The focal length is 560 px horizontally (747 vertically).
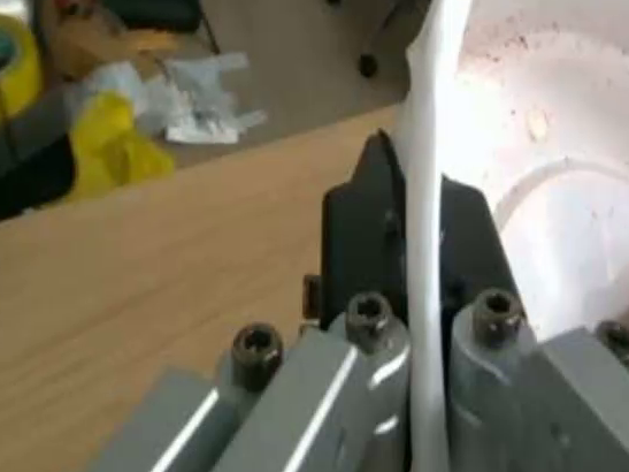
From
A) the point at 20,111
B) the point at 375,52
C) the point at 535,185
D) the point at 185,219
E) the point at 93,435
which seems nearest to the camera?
the point at 535,185

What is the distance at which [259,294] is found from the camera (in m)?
0.58

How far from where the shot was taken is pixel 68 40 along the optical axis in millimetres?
1476

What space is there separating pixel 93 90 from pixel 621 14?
4.613 ft

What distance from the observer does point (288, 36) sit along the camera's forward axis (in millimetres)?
2012

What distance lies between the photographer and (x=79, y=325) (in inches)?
20.94

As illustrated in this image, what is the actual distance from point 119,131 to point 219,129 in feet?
1.39

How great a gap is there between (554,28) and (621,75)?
0.03 meters

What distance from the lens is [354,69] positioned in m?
1.99

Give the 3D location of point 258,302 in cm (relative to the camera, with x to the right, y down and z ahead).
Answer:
(-5.6, 4.9, 57.8)

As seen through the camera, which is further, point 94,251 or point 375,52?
point 375,52

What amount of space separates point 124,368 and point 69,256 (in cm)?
11.2

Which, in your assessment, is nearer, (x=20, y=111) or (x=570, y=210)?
(x=570, y=210)

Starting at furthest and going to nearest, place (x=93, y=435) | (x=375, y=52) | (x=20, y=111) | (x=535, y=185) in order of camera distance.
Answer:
(x=375, y=52), (x=20, y=111), (x=93, y=435), (x=535, y=185)

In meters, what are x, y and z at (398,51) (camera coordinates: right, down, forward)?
(0.321, -0.528, 2.091)

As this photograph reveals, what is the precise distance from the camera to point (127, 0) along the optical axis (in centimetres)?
171.6

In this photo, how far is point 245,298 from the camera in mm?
577

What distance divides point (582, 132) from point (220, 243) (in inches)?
17.44

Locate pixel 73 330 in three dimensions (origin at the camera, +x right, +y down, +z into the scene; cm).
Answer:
(-22.0, 6.4, 52.9)

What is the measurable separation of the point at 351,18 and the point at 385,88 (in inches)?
12.31

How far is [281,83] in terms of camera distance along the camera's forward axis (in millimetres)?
1880

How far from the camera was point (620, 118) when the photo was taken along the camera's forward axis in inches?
8.59
